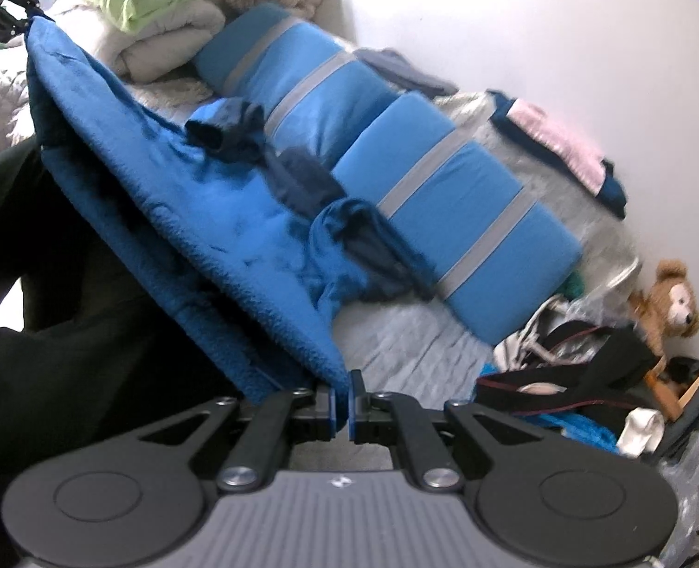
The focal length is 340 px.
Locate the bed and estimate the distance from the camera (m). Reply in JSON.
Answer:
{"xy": [411, 346], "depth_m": 0.589}

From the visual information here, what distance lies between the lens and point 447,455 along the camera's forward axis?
61mm

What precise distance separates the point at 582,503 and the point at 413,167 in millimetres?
764

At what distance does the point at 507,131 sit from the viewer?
721 millimetres

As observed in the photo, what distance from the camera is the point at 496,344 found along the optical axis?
0.733 meters

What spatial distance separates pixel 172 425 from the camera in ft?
0.231

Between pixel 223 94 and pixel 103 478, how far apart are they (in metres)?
1.029

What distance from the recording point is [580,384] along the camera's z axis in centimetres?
52.3

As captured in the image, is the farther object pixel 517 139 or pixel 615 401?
pixel 517 139

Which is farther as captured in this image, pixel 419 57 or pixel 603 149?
pixel 419 57

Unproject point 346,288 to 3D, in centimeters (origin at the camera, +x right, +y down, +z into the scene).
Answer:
(-0.5, 0.8, 56.0)

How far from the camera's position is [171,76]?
78.4 centimetres

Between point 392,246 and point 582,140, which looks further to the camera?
point 582,140

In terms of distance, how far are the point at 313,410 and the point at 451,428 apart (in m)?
0.039

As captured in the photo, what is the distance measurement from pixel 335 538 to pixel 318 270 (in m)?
0.523

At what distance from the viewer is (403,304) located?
2.153 feet

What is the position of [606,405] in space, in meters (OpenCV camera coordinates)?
(0.463, 0.213, 0.463)

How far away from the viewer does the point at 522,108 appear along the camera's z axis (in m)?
0.693
